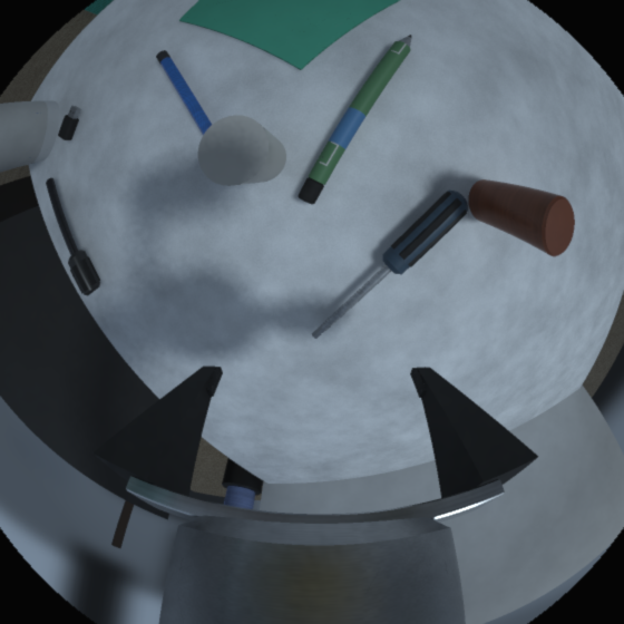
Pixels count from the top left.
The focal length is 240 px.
- I want to know the distance between the gripper fingertips and the spot at (283, 139). (in inches)
- 5.0 in
- Would you say the pencil @ (184, 91) is left or right of the gripper?
- left
- Based on this wrist cam shot, is the screwdriver @ (78, 259) left of where the TCP is now? Return a boolean.
- true
- The cylinder @ (525, 214) closer than 2 in to the fingertips? Return a boolean.
- false
- Check whether the end effector's approach axis comes within 2 in of the screwdriver @ (409, 247). Return a boolean.
- false
- how far is the pen @ (353, 119) away from the gripper tips
(in inches)
- 5.1 in
